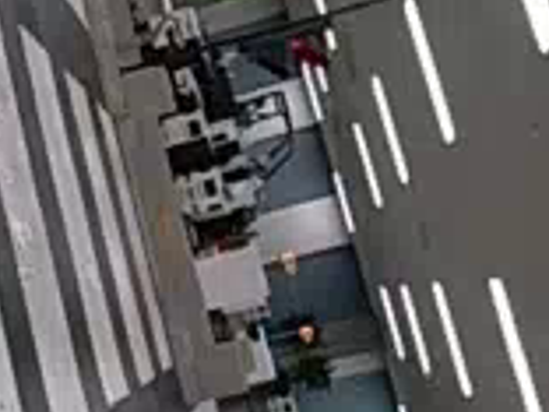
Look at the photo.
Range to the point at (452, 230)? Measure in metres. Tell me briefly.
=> Close to 7.66 meters.
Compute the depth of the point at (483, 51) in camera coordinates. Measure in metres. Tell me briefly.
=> Its depth is about 5.50 meters.
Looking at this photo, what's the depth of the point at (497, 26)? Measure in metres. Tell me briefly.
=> It's 5.10 meters away.
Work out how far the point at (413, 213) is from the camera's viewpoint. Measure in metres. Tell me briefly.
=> Somewhere near 9.09 meters.
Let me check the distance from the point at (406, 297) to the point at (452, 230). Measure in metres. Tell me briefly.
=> Around 3.44 meters, point to point.
